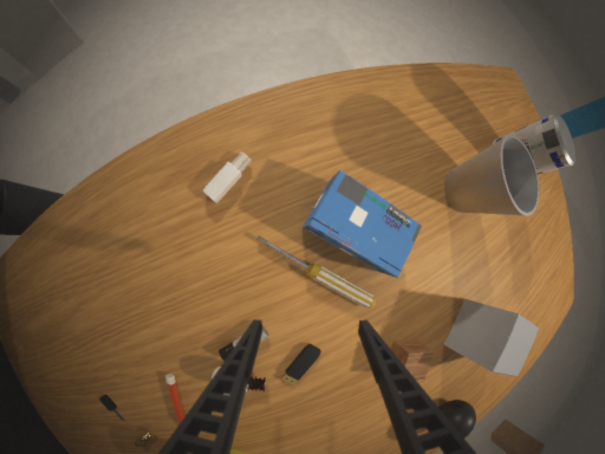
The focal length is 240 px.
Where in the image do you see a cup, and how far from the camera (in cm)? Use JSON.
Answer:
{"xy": [489, 183], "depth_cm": 16.1}

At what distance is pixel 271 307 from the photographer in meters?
0.208

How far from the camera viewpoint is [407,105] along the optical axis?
23.7cm

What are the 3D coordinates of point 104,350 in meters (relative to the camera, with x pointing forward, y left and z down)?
(0.179, 0.231, 0.144)

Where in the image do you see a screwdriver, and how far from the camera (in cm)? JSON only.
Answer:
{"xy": [327, 278], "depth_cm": 20.2}

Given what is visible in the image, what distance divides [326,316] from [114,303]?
22.6cm

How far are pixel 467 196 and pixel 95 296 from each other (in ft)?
1.356

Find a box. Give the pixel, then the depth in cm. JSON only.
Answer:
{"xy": [363, 225], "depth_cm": 18.0}

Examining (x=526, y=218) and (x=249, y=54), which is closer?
(x=526, y=218)

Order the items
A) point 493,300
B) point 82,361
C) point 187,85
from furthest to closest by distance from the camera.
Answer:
point 187,85 → point 493,300 → point 82,361

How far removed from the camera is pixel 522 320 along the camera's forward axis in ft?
0.498

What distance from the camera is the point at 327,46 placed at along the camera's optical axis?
970 mm

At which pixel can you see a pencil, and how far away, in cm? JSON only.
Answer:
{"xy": [175, 396], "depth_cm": 18.0}

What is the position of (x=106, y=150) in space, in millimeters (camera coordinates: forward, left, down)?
(812, 932, -363)

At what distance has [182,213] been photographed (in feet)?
0.660

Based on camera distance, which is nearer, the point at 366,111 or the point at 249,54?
the point at 366,111

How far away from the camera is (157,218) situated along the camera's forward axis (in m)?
0.198

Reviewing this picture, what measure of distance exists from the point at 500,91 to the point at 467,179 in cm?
29.0

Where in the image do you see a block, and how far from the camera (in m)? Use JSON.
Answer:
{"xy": [414, 357], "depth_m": 0.189}

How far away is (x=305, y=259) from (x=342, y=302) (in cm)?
5.5

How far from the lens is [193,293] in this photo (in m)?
0.199

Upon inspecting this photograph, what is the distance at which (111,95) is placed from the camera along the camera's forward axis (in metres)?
0.817

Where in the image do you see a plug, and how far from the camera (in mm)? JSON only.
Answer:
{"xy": [301, 363], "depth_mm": 201}
